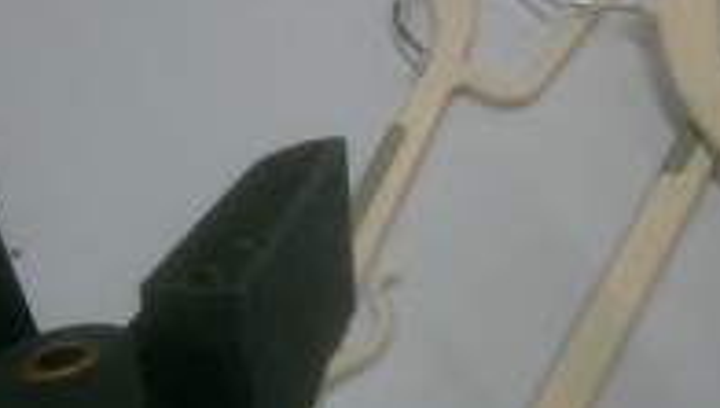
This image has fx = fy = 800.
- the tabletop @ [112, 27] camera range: 27.0 centimeters
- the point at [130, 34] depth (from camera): 26.8 centimeters
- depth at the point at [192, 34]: 26.5 centimeters
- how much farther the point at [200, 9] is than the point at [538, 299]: 6.9 centimeters
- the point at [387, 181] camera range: 22.3 centimeters
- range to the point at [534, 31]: 24.7 centimeters
